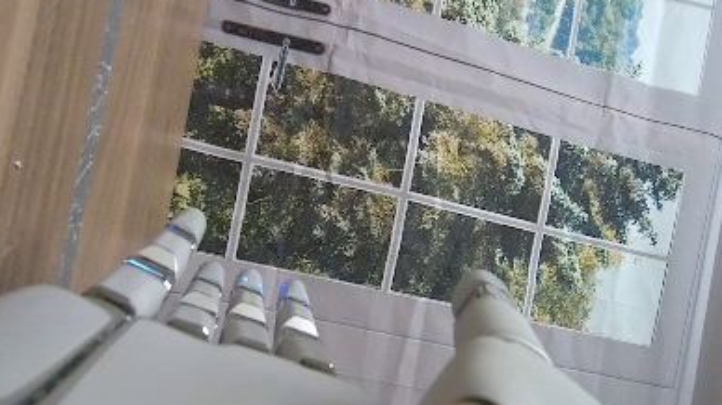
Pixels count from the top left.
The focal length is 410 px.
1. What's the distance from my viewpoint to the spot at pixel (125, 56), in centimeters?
It's 25.6 cm away.
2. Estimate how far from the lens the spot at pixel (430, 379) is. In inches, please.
Roughly 20.7 in.
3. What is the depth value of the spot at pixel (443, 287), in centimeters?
Roughly 53.8 cm from the viewpoint.
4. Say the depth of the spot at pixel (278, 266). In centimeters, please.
The camera is 49.0 cm from the spot at pixel (278, 266).
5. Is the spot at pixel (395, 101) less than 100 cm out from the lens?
Yes
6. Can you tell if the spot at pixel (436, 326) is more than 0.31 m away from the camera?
Yes
